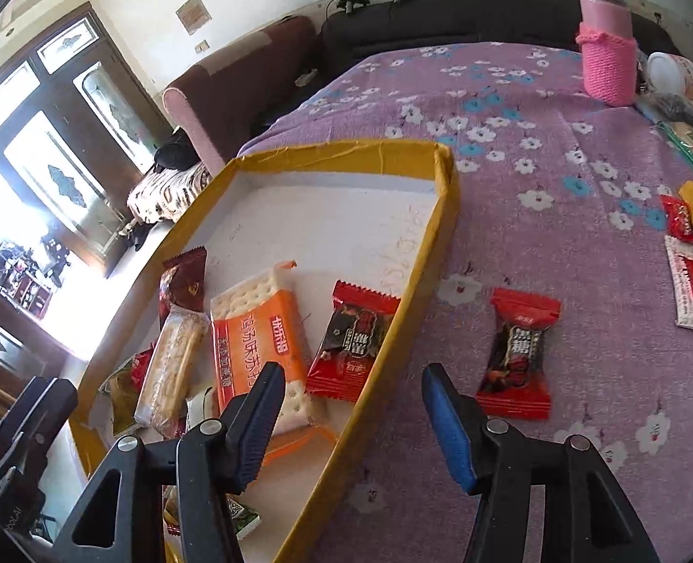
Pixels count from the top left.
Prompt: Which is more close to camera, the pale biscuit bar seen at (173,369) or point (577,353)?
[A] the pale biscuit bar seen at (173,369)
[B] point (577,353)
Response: B

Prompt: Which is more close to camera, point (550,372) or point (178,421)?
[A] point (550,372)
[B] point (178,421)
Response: A

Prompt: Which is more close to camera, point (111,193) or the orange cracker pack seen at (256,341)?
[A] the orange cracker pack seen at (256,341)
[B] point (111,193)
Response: A

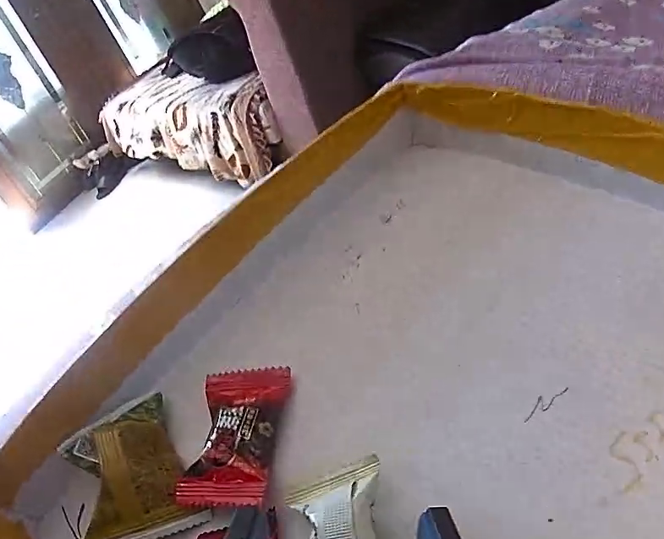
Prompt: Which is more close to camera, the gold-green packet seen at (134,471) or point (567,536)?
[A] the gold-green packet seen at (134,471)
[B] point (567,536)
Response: B

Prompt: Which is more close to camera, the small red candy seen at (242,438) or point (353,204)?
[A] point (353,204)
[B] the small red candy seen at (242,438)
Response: B

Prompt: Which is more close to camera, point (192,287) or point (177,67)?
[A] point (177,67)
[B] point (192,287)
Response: B

